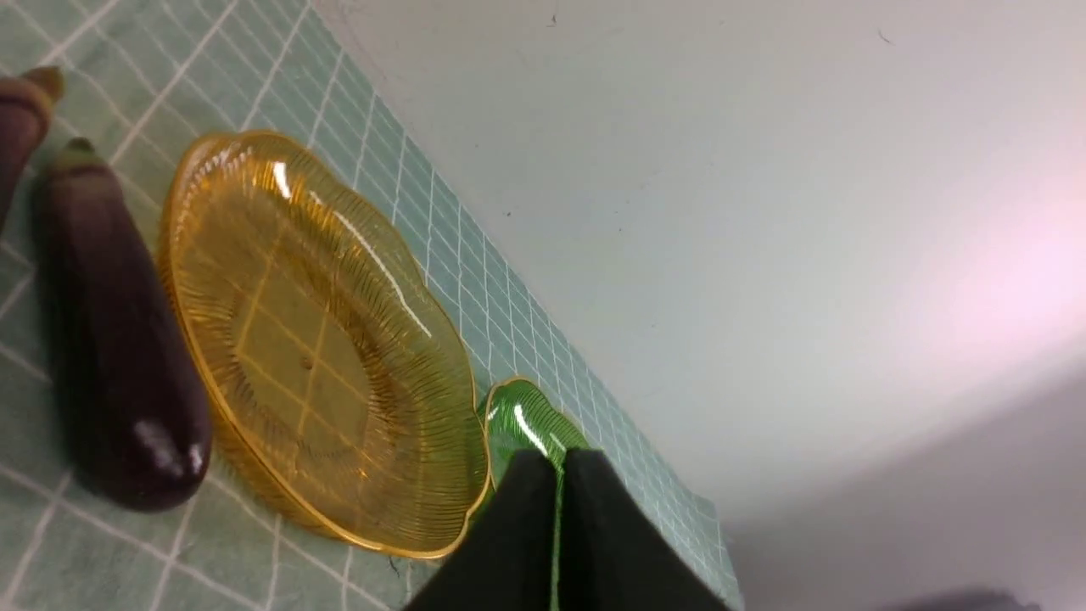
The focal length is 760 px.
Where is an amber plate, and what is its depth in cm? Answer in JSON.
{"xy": [322, 339], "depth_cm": 44.9}
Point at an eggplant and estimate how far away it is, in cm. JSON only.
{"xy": [114, 339], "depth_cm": 26.4}
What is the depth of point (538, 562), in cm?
8.3
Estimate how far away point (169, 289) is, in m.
0.30
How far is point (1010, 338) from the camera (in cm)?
97.1
